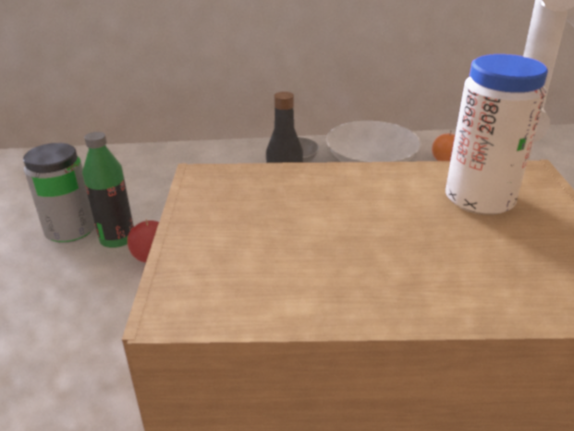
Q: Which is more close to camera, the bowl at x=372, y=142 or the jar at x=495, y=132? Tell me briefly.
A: The jar sits closer.
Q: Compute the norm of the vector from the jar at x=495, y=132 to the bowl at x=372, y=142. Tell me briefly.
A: They're about 68.7 cm apart.
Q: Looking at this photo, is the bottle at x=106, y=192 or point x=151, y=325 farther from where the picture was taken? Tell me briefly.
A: The bottle at x=106, y=192 is further.
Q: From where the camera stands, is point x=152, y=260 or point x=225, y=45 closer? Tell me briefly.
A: Point x=152, y=260.
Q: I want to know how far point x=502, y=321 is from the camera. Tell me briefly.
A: Approximately 42.9 cm.
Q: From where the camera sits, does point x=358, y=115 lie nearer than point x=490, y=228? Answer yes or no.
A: no
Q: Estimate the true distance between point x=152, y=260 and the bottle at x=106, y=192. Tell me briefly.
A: It's about 38.4 cm.
